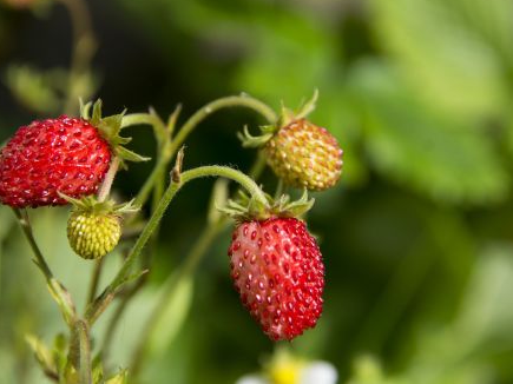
Q: Let's figure out how wide the ripe red strawberry seen at (278, 275) is. Report lengths in cm.
A: 1.0 cm.
Q: distance from camera to the unripe green strawberry seen at (304, 156)?
[1] 18.8 cm [2] 8.9 cm
A: 1
Q: What's the camera depth reading for the ripe red strawberry seen at (278, 275)?
[1] 11.0 cm [2] 18.0 cm
A: 2
Q: Camera distance of the red strawberry seen at (50, 163)?
[1] 18.0 cm [2] 9.2 cm [3] 35.2 cm [4] 4.7 cm
A: 1
